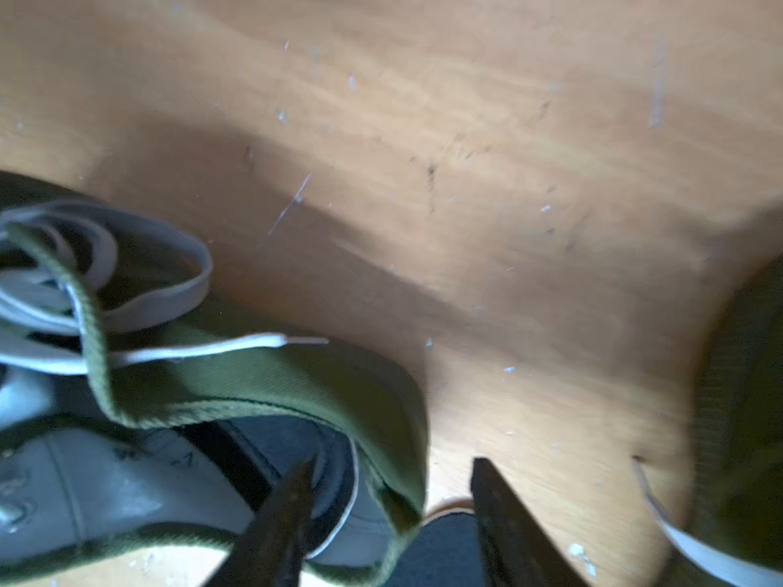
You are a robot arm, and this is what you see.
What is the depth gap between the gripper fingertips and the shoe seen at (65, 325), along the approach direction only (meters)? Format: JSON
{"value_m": 0.022}

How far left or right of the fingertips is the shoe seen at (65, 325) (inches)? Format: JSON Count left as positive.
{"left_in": 3.8}

